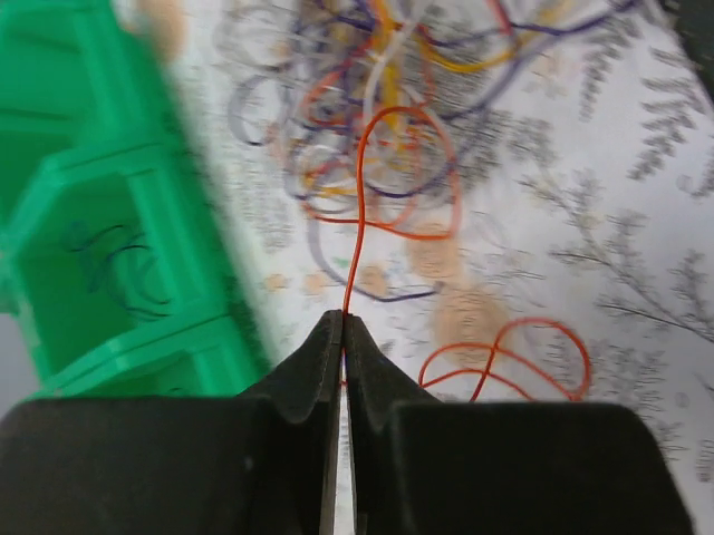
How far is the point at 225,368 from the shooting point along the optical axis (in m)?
0.271

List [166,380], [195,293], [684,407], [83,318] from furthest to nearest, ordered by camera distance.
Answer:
[83,318]
[166,380]
[195,293]
[684,407]

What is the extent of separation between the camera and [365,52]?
8.49 inches

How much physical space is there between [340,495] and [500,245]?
5.04 inches

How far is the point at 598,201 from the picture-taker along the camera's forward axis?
166 mm

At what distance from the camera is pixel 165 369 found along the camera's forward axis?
0.345m

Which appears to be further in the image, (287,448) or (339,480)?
(339,480)

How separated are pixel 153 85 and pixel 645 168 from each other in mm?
309

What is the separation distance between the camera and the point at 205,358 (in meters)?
0.271

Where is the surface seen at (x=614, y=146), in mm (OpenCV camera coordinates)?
(99, -46, 160)

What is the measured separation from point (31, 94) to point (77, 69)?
45 millimetres

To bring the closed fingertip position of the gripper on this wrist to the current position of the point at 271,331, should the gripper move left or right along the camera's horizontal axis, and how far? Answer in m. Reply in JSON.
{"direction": "left", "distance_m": 0.050}

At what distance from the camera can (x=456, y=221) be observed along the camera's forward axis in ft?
0.663

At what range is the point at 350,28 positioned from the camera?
21.8cm

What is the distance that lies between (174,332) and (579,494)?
268 millimetres

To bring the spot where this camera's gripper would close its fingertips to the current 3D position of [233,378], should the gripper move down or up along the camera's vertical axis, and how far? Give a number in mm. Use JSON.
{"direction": "down", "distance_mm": 48}

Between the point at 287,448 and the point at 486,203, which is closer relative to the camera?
the point at 287,448

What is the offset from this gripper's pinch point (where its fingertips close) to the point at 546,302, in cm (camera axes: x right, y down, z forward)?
(8.5, -0.5, 3.5)

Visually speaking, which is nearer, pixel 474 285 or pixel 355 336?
pixel 355 336

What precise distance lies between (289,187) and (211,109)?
0.287 feet

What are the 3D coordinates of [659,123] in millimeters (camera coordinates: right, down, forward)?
(109, -52, 151)

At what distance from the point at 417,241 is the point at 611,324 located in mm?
91

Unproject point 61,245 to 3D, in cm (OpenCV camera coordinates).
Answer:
(-23.5, -2.1, 35.5)

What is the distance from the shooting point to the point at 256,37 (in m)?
0.258

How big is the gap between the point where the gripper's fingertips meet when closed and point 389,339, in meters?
0.092

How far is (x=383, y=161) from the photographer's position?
220mm

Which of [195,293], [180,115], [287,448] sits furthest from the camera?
[180,115]
